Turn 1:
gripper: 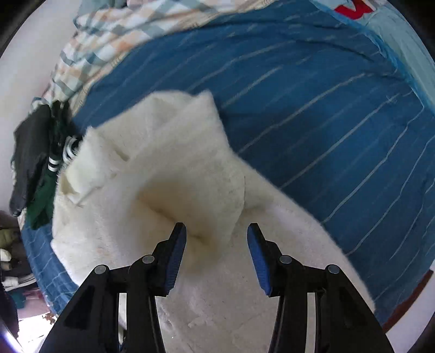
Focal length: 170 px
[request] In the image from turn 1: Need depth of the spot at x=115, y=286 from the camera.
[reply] 5.8cm
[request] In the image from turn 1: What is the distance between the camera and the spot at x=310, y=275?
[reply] 6.3cm
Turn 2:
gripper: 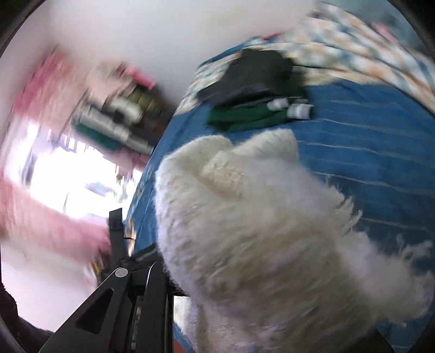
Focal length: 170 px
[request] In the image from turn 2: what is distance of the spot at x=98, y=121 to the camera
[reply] 141.9cm
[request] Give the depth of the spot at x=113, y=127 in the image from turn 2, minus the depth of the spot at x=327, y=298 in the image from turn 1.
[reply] 146.7cm
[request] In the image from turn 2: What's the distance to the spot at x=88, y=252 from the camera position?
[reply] 147.4cm
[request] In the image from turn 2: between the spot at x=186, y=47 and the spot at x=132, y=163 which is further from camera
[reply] the spot at x=132, y=163
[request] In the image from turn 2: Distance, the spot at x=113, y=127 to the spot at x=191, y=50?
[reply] 116.5cm
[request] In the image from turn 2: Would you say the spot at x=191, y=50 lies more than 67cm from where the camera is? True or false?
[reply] true
